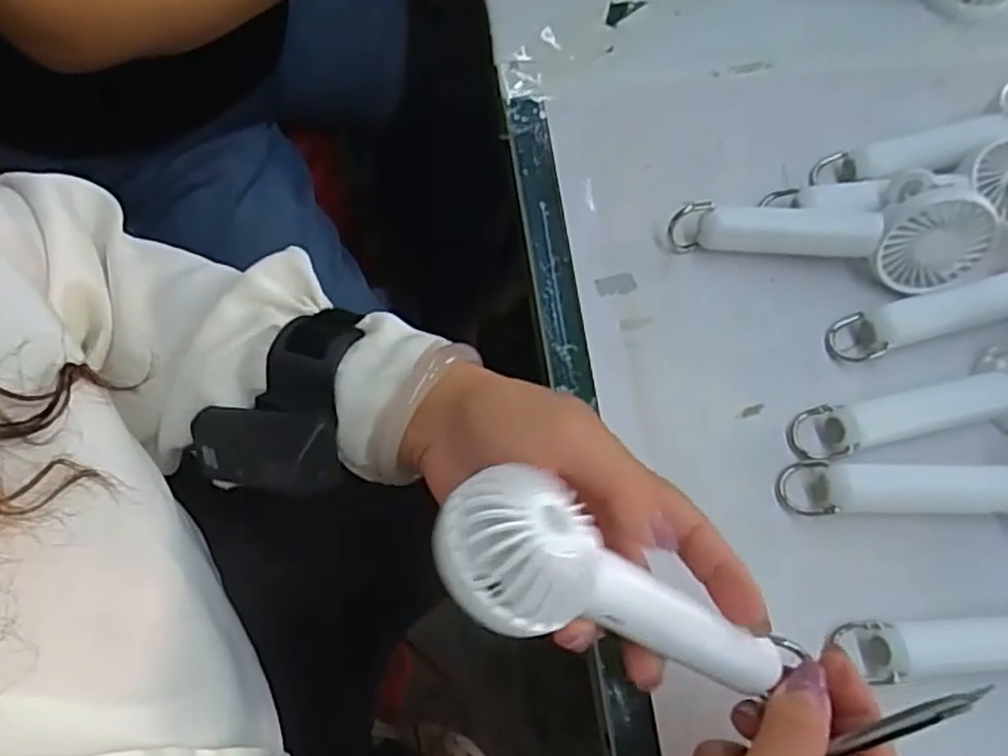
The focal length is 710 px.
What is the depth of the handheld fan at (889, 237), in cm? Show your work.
Edge pixels: (675, 246), (998, 221)
True size ~ 18.2 cm
Size in the image = sqrt((998 - 675)**2 + (246 - 221)**2) = 324 px
Distance = focal length * true size / size in the image = 710 * 18.2 / 324 = 39.9 cm
